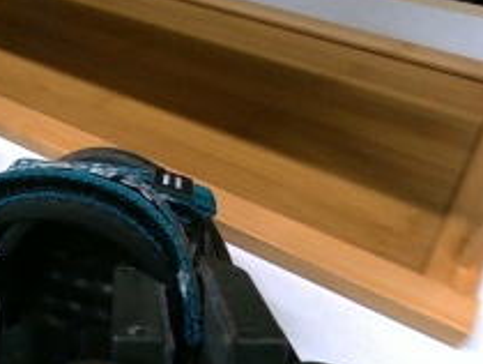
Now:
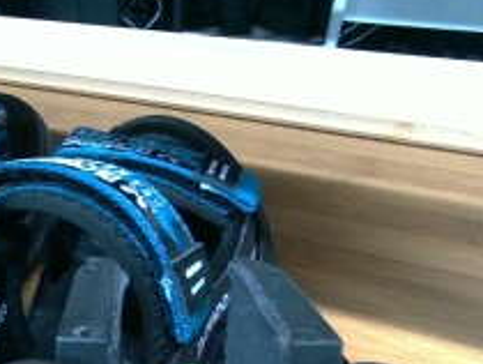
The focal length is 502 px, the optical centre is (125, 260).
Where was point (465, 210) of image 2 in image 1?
[424, 111]
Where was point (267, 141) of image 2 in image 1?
[283, 42]
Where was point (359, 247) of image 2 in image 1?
[321, 121]
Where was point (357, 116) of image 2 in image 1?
[370, 34]
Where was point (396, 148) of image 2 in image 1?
[392, 62]
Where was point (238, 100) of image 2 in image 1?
[272, 9]
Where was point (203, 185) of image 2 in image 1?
moved
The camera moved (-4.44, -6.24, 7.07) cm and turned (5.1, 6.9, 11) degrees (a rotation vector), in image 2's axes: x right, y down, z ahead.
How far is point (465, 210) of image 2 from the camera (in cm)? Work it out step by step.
In image 1: (424, 111)
Lens distortion: small
Without the rotation = (424, 111) rotated by (-5.1, -6.9, -11) degrees = (315, 121)
Shift in x = 315 - 465 = -150 px
Pixels from centre = 315 - 125 = 190 px
Depth = (focal length * move right - pixels from centre * move ahead) / shift = (502 * (-4.44) - 190 * 7.07) / (-150) = (-2228.88 - 1343.3) / (-150) = -3572.18 / (-150) = 23.8 cm
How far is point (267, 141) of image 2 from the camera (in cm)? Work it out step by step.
In image 1: (283, 42)
Lens distortion: small
Without the rotation = (283, 42) rotated by (-5.1, -6.9, -11) degrees = (177, 79)
Shift in x = 177 - 267 = -90 px
Pixels from centre = 177 - 125 = 52 px
Depth = (focal length * move right - pixels from centre * move ahead) / shift = (502 * (-4.44) - 52 * 7.07) / (-90) = (-2228.88 - 367.64) / (-90) = -2596.52 / (-90) = 28.9 cm
